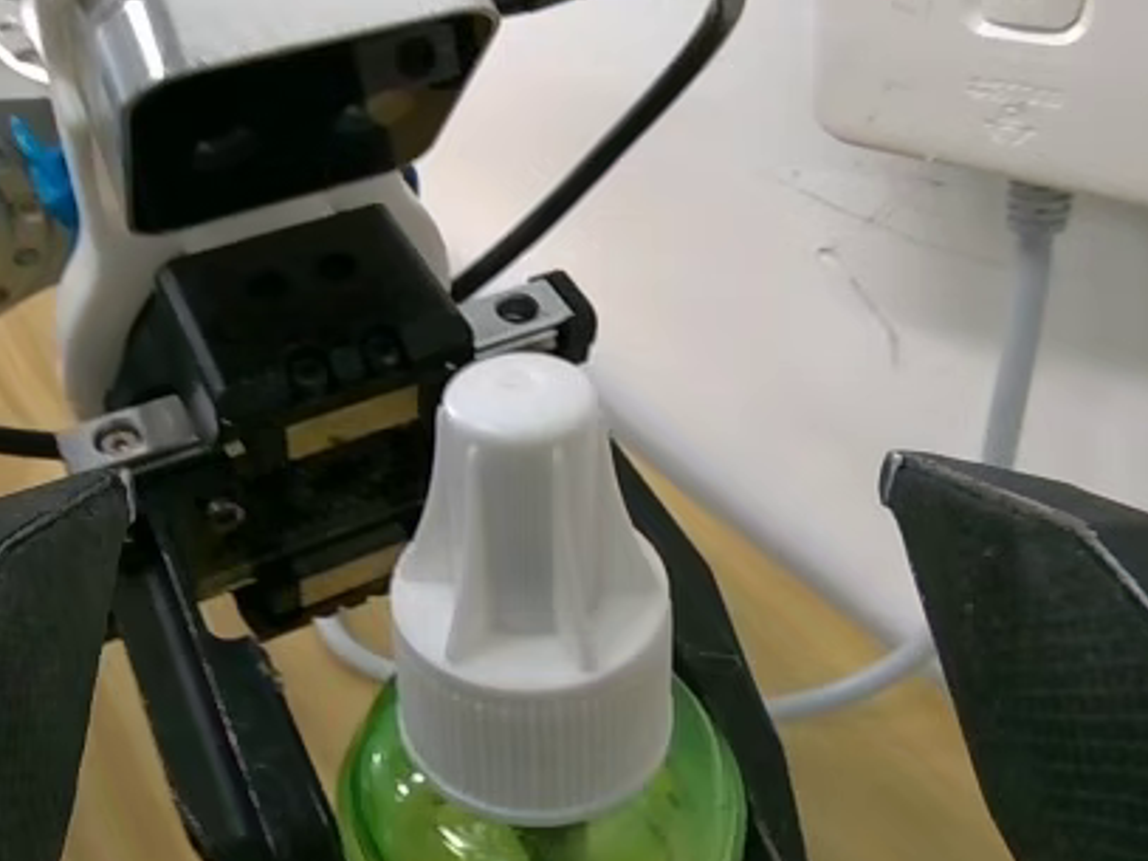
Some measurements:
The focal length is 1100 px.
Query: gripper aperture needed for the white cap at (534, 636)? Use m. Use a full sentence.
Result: The width across the white cap at (534, 636) works out to 0.025m.
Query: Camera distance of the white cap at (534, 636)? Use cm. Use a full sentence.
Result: From the viewpoint of this photo, the white cap at (534, 636) is 9.7cm away.
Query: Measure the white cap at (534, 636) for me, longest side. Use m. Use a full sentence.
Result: In real life, the white cap at (534, 636) is about 0.044m long.
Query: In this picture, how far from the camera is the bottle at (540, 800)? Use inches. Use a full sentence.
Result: From where the picture was taken, the bottle at (540, 800) is about 4.0in away.
